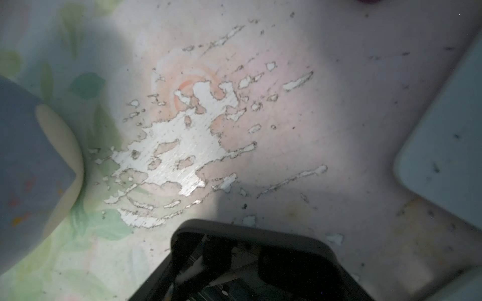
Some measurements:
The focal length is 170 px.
Question: How far would the fingers have to move in a straight line to touch the white slab at [443, 145] (inches)?
Answer: 4.2 inches

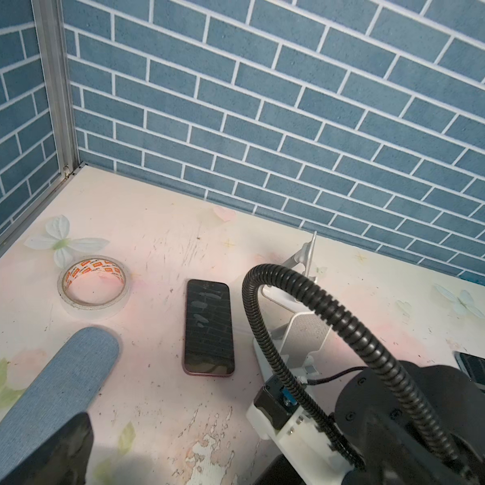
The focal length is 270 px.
Question: How far would the fingers have to move in a straight line to touch the blue fabric case at [57, 390] (inches)?
Answer: 10.4 inches

